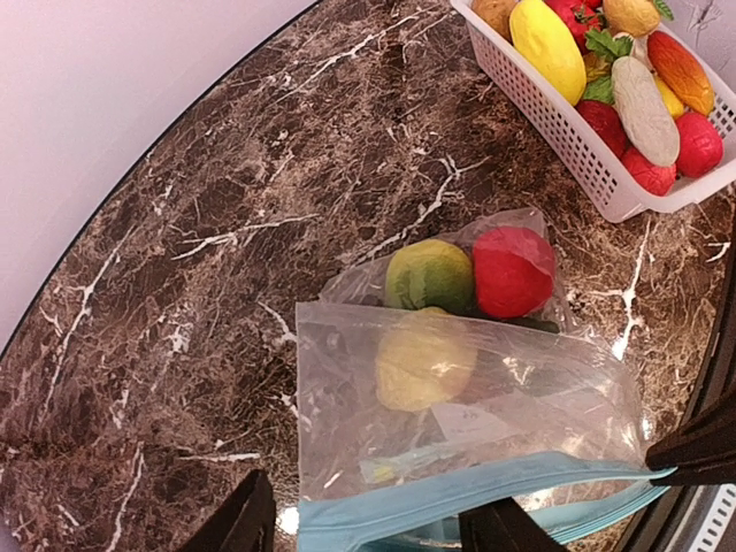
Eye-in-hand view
Verify: the spot at (158, 67) has smaller depth from the camera than the spot at (451, 324). Yes or no?
No
Estimate the real-world distance between the spot at (451, 324) and the spot at (612, 217).
21.9 cm
For this image, determine the depth of the spot at (612, 217).
33.4 cm
please estimate depth for the spot at (129, 299)
39.6 cm
Could you estimate how far the spot at (445, 275) is from the camera?
28.5 cm
How far off is the spot at (158, 67) from the spot at (165, 122)?
8.5 cm
Could you estimate how far the spot at (165, 122) is from the camera?
49.7 cm
